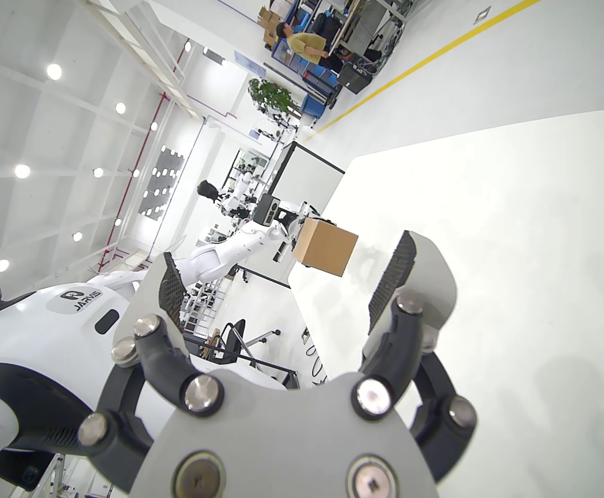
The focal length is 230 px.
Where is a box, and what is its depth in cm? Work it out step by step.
Position in the image: (323, 246)
Endpoints: (315, 268), (332, 225)
Span in pixels = sqrt((332 - 315)^2 + (268 - 225)^2) = 46 px
True span ≈ 8.1 cm
Distance from the camera = focal length * true span / span in pixels = 230 * 8.1 / 46 = 40.5 cm
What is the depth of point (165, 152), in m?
5.689
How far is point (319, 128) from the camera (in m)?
5.131
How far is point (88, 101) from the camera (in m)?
3.522
